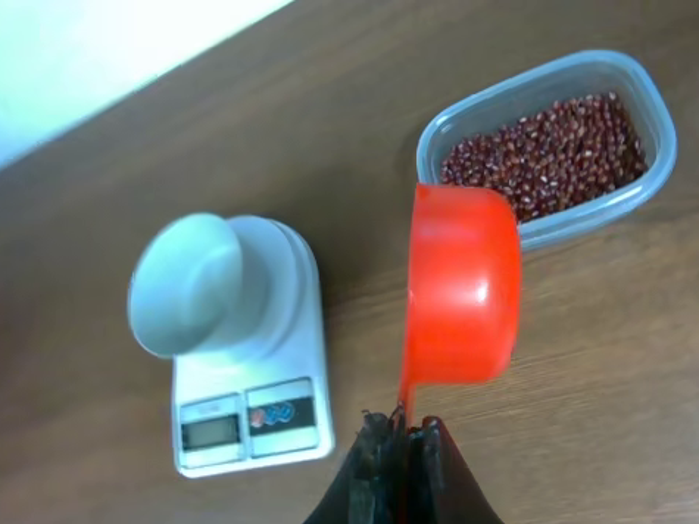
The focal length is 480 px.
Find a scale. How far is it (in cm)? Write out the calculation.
Location: (250, 411)
Edges: (216, 216), (241, 470)
Size in the image = sqrt((241 - 216)**2 + (470 - 216)**2) = 255 px
Real size ~ 21.1 cm
Depth = focal length * real size / size in the image = 480 * 21.1 / 255 = 39.7 cm
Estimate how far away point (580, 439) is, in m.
0.32
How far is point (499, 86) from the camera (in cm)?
33.7
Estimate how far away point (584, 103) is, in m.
0.34
